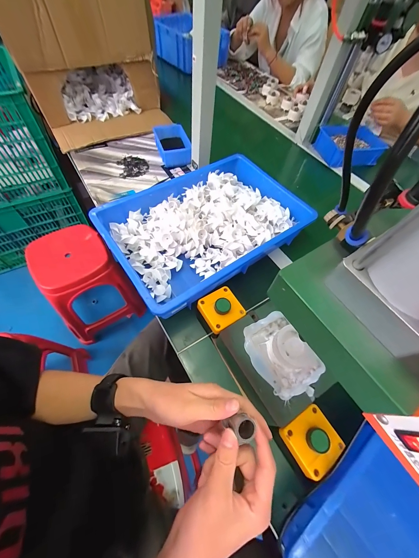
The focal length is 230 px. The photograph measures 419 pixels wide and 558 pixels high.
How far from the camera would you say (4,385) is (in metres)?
0.278

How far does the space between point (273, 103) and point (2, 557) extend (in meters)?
1.361

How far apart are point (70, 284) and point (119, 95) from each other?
686 millimetres

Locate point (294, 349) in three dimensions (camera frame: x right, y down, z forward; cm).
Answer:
(12.5, 10.3, 33.0)

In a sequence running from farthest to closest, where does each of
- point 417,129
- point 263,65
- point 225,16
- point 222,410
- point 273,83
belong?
1. point 225,16
2. point 263,65
3. point 273,83
4. point 222,410
5. point 417,129

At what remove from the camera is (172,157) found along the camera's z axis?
26.63 inches

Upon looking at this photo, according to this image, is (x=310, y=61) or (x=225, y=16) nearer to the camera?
(x=310, y=61)

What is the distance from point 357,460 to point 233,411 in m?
0.192

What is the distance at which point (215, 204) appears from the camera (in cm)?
55.5

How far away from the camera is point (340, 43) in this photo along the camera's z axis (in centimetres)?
60.4

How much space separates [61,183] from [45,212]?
18.2 cm

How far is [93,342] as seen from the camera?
3.714 ft

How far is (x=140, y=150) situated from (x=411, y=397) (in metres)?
0.844

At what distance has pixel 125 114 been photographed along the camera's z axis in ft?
2.669

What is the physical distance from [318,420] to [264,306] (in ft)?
0.606

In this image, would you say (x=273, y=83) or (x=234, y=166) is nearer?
(x=234, y=166)

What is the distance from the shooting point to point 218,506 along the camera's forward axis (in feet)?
0.680

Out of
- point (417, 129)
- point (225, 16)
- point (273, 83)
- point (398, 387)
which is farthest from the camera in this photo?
point (225, 16)

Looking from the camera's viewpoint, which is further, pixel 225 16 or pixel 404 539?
pixel 225 16

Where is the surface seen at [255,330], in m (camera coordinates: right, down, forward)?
(0.078, 0.086, 0.381)

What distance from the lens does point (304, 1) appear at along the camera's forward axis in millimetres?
997

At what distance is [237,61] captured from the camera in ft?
3.804

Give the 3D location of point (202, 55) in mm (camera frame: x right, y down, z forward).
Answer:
(-14, -444, 448)
